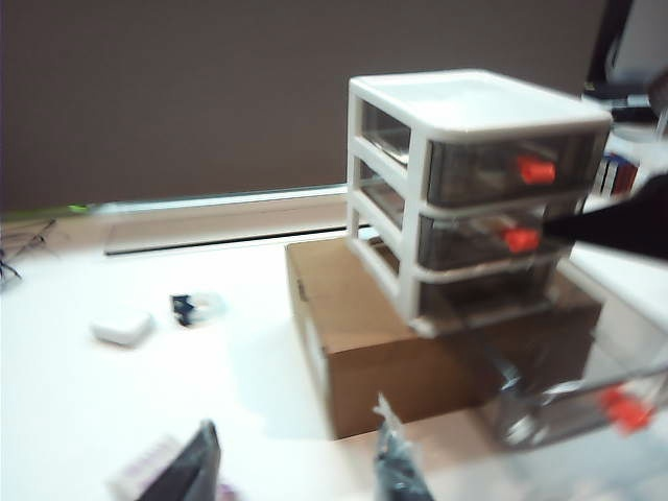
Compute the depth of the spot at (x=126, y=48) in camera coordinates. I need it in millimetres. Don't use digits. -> six hundred forty-four millimetres
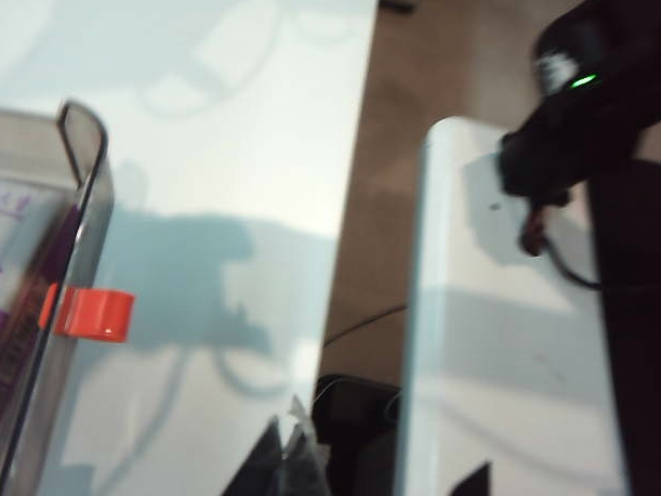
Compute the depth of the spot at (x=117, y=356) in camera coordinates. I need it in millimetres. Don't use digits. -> two hundred sixty-three millimetres
